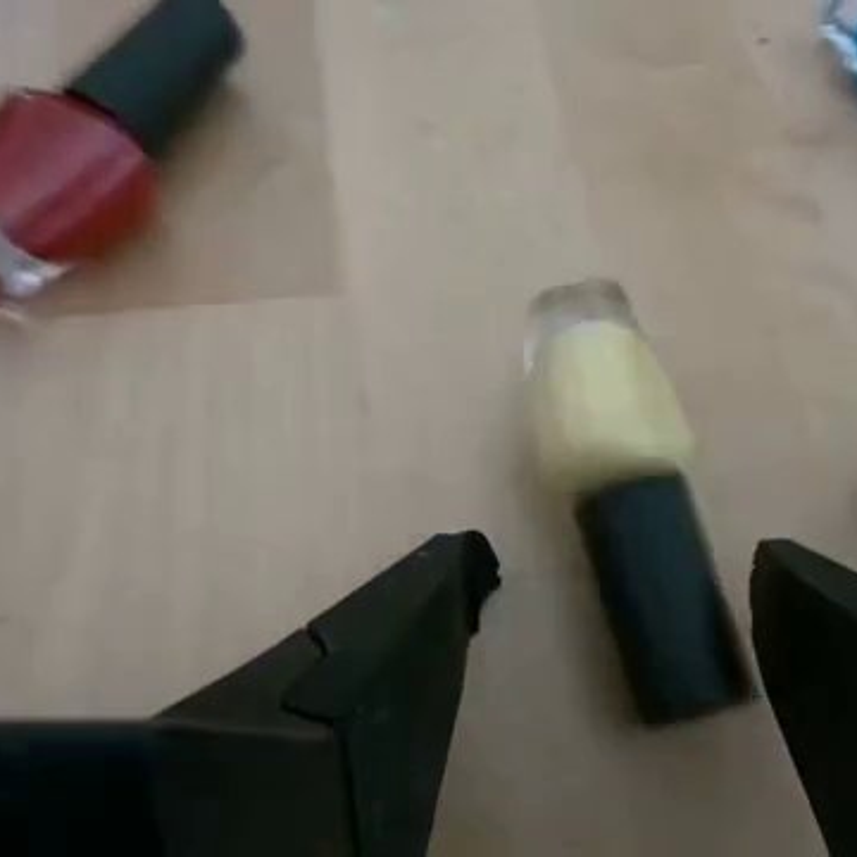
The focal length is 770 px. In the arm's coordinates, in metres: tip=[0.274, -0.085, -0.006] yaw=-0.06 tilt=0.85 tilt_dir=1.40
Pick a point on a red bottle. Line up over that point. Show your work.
Red bottle: at (48, 148)
Going straight down, the gripper lands at: (601, 566)
Error right in the picture: about -0.086 m
Error up in the picture: about 0.057 m
Picture right, in the arm's axes = (cos(yaw), sin(yaw)) = (cos(-0.06), sin(-0.06)) = (0.998, -0.060)
Picture up, in the arm's axes = (-sin(yaw), cos(yaw)) = (0.060, 0.998)
Move = error right * picture right + error up * picture up = -0.086 * (0.998, -0.060) + 0.057 * (0.060, 0.998) = (-0.082, 0.062) m
New position = tip + move = (0.274, -0.085) + (-0.082, 0.062) = (0.192, -0.023) m
Length of the move = sqrt((-0.082)^2 + 0.062^2) = 0.103 m
Lined up before the move (within 0.02 m)? 0.103 >= 0.02, so no
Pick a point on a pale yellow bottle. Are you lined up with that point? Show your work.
Pale yellow bottle: at (601, 405)
Going straight down, the gripper lands at: (601, 566)
Error right in the picture: about -0.002 m
Error up in the picture: about 0.020 m
Picture right, in the arm's axes = (cos(yaw), sin(yaw)) = (cos(-0.06), sin(-0.06)) = (0.998, -0.060)
Picture up, in the arm's axes = (-sin(yaw), cos(yaw)) = (0.060, 0.998)
Move = error right * picture right + error up * picture up = -0.002 * (0.998, -0.060) + 0.020 * (0.060, 0.998) = (-0.001, 0.020) m
New position = tip + move = (0.274, -0.085) + (-0.001, 0.020) = (0.273, -0.065) m
Length of the move = sqrt((-0.001)^2 + 0.020^2) = 0.02002 m
Lined up (within 0.02 m)? 0.02002 >= 0.02, so no
